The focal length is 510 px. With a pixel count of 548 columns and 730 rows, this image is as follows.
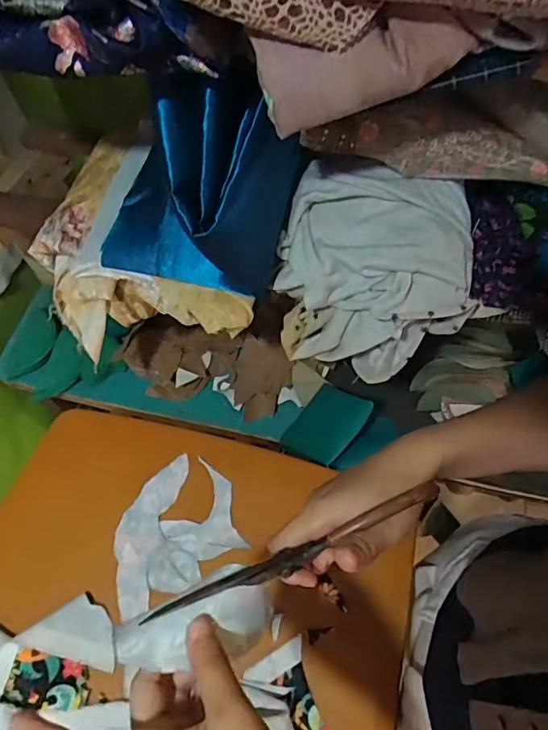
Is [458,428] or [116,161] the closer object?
[458,428]

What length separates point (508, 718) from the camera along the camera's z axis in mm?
274

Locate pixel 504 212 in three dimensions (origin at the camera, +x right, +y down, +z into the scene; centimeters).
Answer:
(24.4, -16.2, 54.2)

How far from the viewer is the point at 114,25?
37.0cm

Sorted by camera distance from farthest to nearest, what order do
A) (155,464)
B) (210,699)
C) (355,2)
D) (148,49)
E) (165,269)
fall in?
(155,464) → (165,269) → (148,49) → (355,2) → (210,699)

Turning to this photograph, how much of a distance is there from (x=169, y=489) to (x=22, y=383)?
370mm

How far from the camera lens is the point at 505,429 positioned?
36.0 centimetres

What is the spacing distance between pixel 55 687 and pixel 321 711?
0.844ft

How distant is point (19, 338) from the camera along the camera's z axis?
84.8 centimetres

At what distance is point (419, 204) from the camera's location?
463 millimetres

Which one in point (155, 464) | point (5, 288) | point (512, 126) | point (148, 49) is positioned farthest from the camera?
point (5, 288)

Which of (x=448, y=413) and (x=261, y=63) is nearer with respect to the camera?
(x=261, y=63)

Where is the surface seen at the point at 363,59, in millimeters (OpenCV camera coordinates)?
(57, -195, 326)

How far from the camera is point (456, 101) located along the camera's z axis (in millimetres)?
415

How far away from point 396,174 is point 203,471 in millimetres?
387

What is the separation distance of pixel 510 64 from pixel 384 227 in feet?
0.530

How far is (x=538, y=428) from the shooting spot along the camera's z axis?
366mm

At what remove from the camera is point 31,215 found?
696 millimetres

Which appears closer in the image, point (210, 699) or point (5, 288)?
point (210, 699)

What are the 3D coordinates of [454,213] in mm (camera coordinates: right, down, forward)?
(166, -139, 470)

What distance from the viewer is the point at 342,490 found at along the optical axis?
333 mm

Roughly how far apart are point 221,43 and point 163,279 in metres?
0.231

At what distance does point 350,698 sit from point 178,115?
0.553 m
